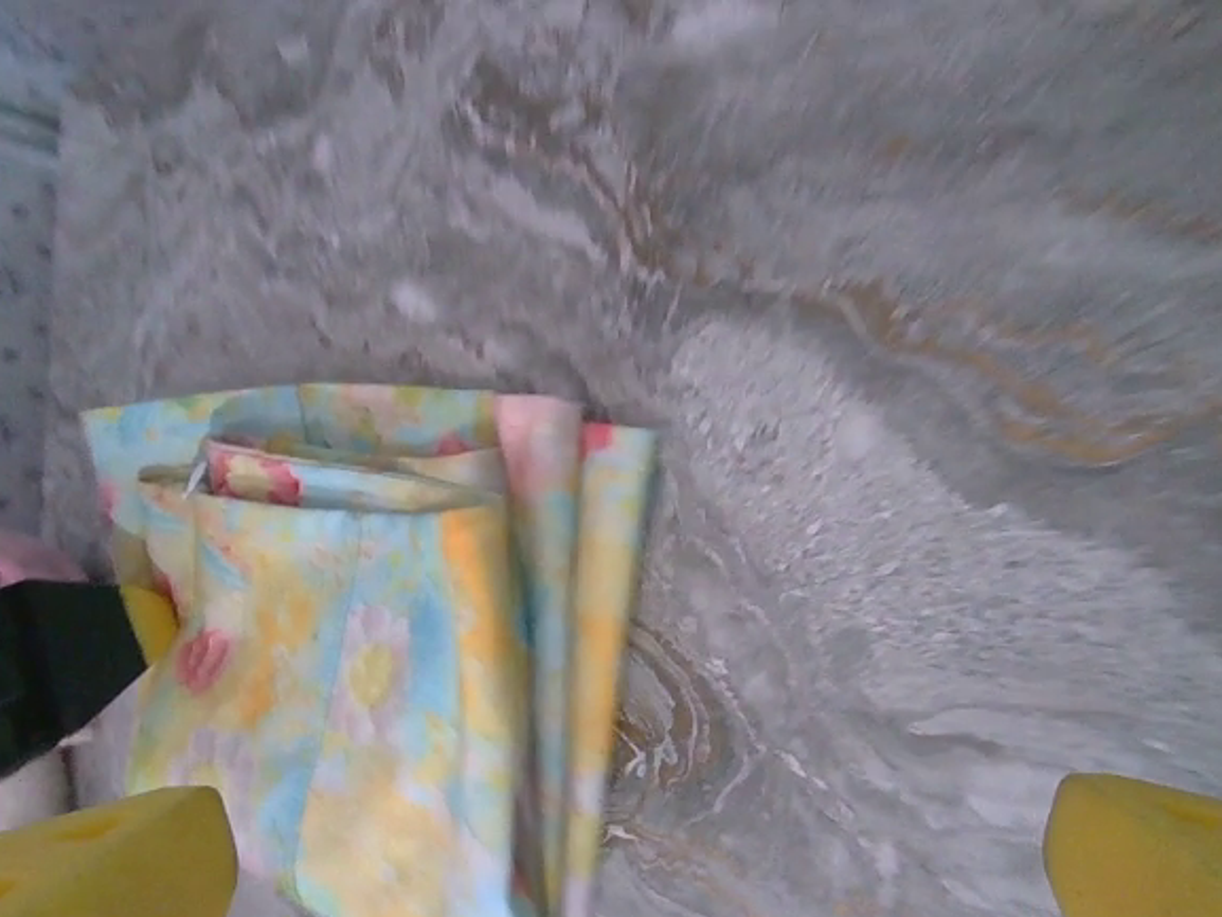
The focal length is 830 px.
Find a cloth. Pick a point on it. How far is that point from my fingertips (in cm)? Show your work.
Where the fingertips would meet: at (641, 822), depth ~ 9.3 cm
Cloth: at (378, 551), depth ~ 27.0 cm
Ahead = object depth - fingertip depth = 27.0 - 9.3 = 17.7 cm
Right of the fingertips ~ -8.4 cm
Down from the fingertips ~ -2.2 cm
Total distance = sqrt(ahead**2 + right**2 + down**2) = sqrt(17.7**2 + (-8.4)**2 + (-2.2)**2) = 19.7 cm
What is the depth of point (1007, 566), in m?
0.19
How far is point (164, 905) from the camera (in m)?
0.08
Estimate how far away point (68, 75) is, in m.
0.60
